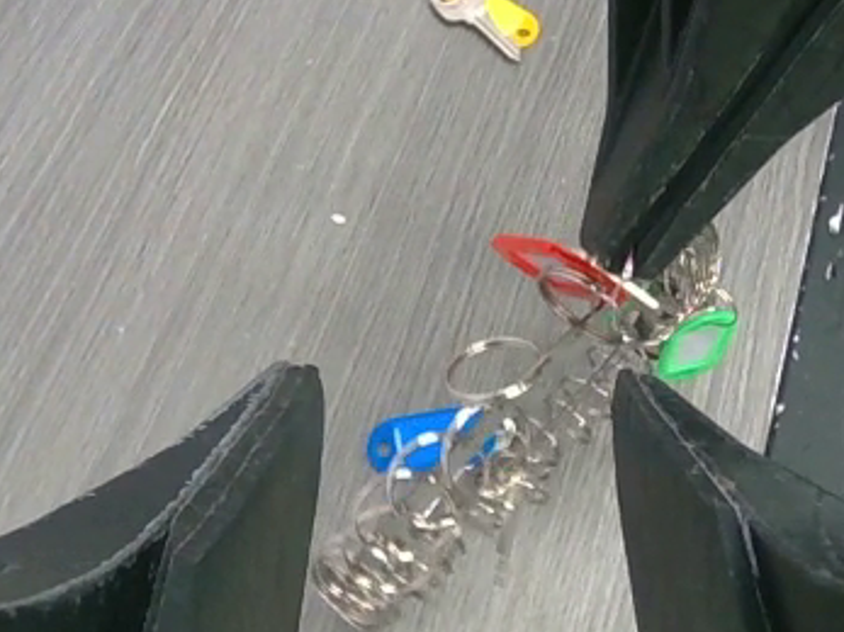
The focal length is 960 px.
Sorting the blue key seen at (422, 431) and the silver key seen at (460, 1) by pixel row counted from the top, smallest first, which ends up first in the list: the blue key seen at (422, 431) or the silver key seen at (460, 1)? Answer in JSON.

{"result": "the silver key"}

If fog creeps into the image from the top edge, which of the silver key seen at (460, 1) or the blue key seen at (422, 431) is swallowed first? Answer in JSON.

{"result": "the silver key"}

